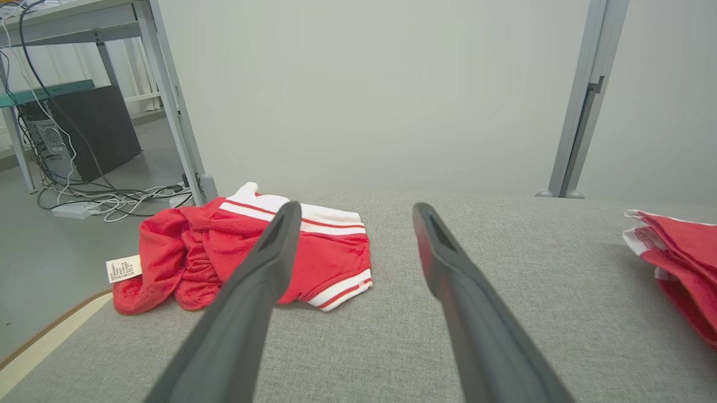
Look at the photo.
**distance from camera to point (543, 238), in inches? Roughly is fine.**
Somewhere near 12 in.

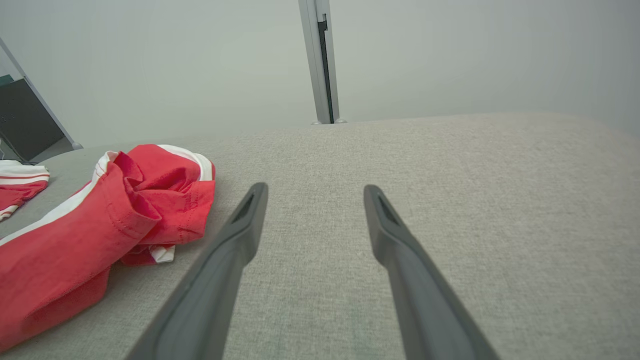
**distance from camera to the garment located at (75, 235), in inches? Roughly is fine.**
Somewhere near 6 in.

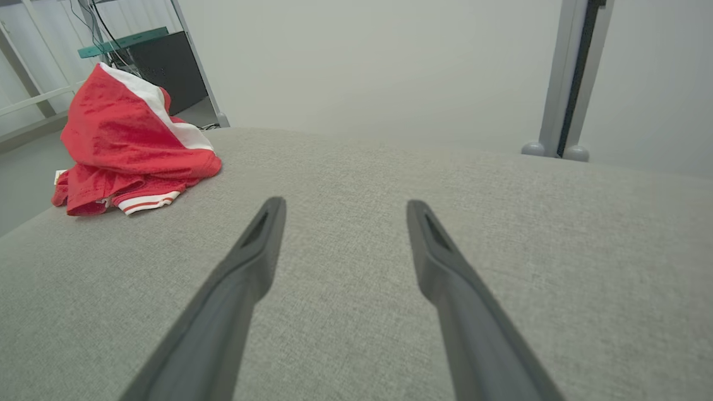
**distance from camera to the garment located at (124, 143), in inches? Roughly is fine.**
Somewhere near 13 in.

